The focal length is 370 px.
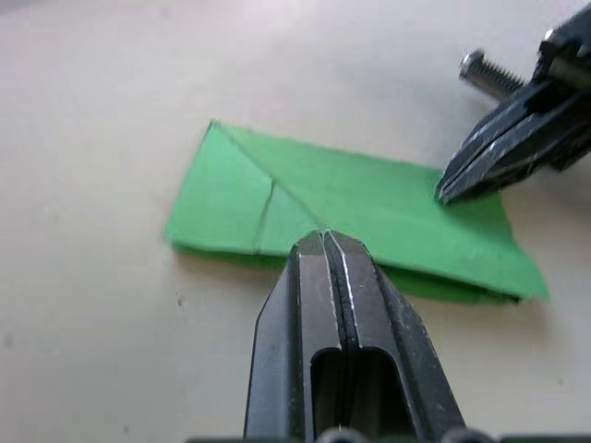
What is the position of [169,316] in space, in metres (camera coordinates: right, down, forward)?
(-0.043, 0.033, 0.123)

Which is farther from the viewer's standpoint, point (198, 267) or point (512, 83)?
point (512, 83)

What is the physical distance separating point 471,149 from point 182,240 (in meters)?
0.134

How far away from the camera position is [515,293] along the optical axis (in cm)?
13.4

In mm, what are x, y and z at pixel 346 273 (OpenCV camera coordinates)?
(10, 10, 71)

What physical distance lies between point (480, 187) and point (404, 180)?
3.3 centimetres

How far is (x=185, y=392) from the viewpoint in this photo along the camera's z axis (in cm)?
11.1

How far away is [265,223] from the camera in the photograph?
132mm

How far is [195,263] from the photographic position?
0.133 m

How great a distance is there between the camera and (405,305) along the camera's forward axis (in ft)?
0.223

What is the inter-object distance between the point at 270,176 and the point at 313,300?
9.0cm

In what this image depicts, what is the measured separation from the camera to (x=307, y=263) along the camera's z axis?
7.2 centimetres

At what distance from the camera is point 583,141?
6.51 inches

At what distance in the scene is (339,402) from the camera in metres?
0.061

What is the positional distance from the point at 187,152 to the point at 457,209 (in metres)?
0.125

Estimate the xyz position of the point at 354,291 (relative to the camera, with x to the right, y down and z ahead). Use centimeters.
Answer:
(1.1, 1.3, 6.8)

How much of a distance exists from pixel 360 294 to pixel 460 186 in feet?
0.378

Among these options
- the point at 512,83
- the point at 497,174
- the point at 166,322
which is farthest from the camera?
the point at 512,83

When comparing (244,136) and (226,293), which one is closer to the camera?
(226,293)

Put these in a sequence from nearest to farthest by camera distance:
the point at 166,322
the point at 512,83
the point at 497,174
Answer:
the point at 166,322 → the point at 497,174 → the point at 512,83

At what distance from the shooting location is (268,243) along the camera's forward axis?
127 mm

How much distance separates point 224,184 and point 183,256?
32mm
